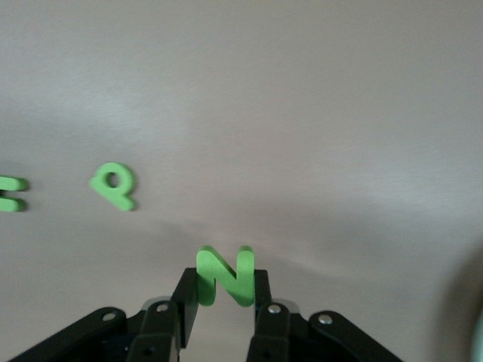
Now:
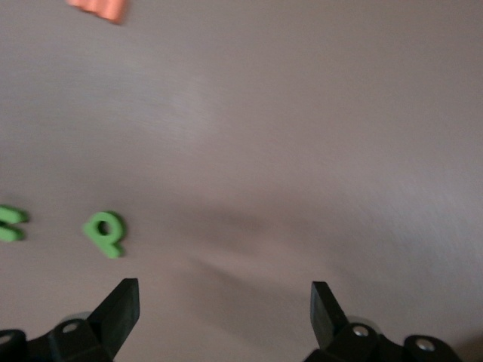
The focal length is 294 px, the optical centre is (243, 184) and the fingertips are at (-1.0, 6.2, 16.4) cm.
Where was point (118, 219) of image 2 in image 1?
[127, 169]
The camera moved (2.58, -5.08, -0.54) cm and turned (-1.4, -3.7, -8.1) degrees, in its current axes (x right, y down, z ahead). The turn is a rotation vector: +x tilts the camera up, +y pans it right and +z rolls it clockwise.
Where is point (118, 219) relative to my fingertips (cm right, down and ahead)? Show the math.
Match in image 1: (127, 169)
Lens distortion: small
Without the rotation = (127, 169) rotated by (1.4, 3.7, 8.1) degrees = (152, 148)
Shift in y = 148 - 219 = -71 px
Pixels from centre = 148 - 184 = -36 px
Depth = (focal length · move down - pixels from centre · move ahead) / shift = (294 · (-5.08) - (-36) · (-0.54)) / (-71) = (-1493.52 - 19.44) / (-71) = -1512.96 / (-71) = 21.3 cm
Right of the camera = (x - centre x) · depth / focal length = (118 - 243) · 21.3 / 294 = -9.1 cm
Down from the camera = (y - centre y) · depth / focal length = (219 - 184) · 21.3 / 294 = 2.5 cm
From the fingertips = (right, down, depth) - fingertips = (-9.1, 2.5, 21.3) - (-1.0, 6.2, 16.4) = (-8.1, -3.7, 4.9) cm
If I closed now, would that point be between the fingertips? no
